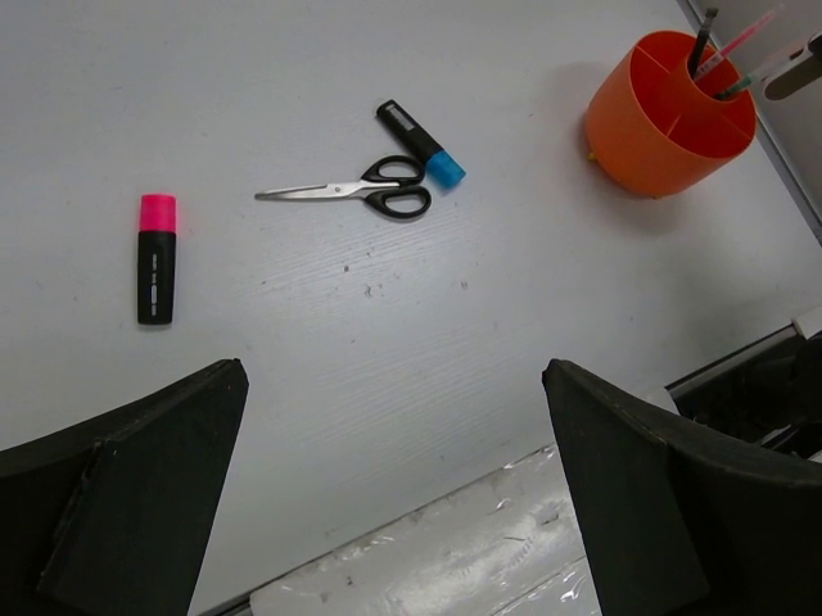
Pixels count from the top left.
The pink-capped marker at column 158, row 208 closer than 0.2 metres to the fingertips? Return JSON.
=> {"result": false}
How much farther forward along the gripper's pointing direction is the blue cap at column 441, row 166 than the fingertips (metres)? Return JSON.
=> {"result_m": 0.326}
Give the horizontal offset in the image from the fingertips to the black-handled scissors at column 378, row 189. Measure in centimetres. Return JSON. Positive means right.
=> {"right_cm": -2.6}
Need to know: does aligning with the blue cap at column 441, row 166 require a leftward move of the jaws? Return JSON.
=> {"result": false}
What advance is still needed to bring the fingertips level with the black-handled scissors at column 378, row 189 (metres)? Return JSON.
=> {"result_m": 0.299}
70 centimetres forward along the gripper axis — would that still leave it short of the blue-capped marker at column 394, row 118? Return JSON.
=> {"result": false}
